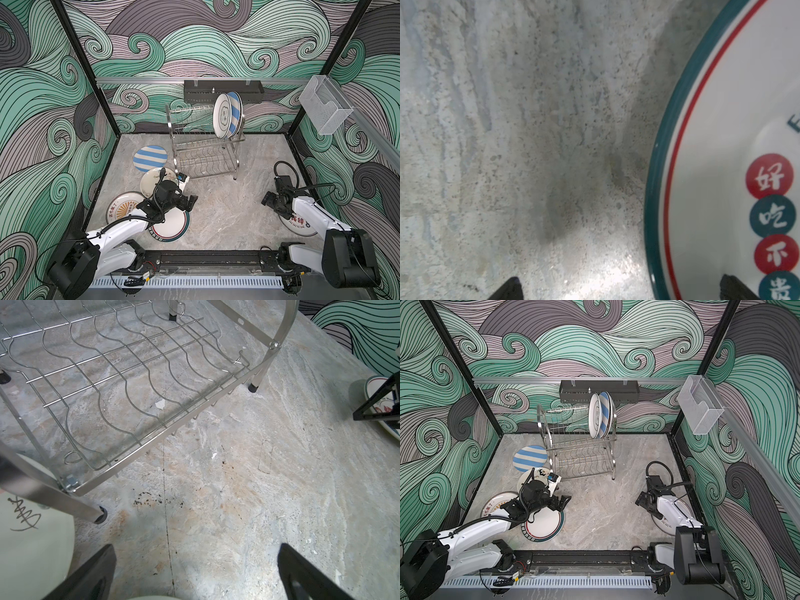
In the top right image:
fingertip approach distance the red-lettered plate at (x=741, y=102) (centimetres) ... 2
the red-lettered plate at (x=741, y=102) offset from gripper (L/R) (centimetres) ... right 5
